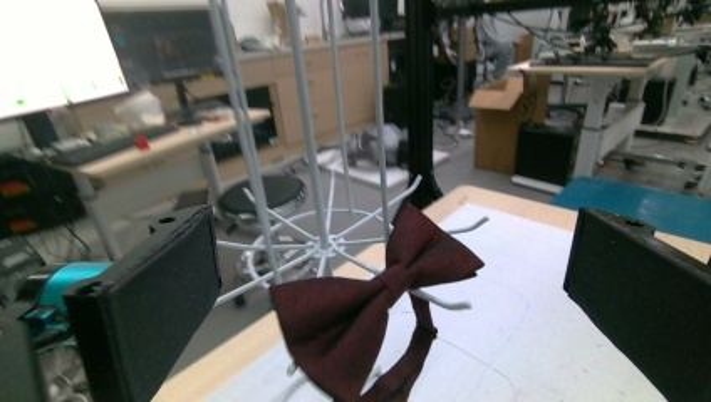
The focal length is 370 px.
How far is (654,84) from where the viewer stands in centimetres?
268.0

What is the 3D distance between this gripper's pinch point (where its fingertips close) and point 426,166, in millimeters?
1499

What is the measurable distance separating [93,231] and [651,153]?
11.886ft

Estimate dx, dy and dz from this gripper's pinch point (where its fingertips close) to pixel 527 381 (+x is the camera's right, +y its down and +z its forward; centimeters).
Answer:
(16.3, 17.4, 25.0)

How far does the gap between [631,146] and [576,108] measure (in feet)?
2.653

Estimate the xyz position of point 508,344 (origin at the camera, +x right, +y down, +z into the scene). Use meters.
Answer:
(0.172, 0.161, 0.406)

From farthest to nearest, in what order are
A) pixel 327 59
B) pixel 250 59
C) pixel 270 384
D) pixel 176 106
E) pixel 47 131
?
1. pixel 327 59
2. pixel 250 59
3. pixel 176 106
4. pixel 47 131
5. pixel 270 384

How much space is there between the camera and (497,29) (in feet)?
12.319

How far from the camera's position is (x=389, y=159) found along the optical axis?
2.508 m

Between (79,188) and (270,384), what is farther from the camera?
(79,188)

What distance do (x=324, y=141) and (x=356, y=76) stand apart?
0.652m

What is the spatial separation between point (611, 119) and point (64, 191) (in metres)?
3.181

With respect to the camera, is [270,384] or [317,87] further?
[317,87]

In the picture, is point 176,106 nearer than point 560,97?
Yes

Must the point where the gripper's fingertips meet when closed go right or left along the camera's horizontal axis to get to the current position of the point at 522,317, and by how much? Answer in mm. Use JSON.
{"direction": "right", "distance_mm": 192}

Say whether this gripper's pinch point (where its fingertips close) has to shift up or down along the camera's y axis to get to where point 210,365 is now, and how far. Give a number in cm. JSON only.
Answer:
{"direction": "down", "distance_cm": 18.9}

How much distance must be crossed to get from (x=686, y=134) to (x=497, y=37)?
1928 millimetres

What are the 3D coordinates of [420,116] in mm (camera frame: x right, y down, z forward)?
(256, -338, 1453)

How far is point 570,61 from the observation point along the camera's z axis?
71.40 inches

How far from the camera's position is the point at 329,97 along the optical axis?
3095mm

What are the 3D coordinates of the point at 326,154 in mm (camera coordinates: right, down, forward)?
(-239, -373, 2945)

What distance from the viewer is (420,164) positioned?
5.111 ft

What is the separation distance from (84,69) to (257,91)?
4.501ft

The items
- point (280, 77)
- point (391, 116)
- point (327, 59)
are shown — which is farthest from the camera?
point (391, 116)

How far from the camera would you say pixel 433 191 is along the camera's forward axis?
163.3 cm

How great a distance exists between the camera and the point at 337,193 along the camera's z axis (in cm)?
234.7

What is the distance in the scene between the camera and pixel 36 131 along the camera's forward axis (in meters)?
1.318
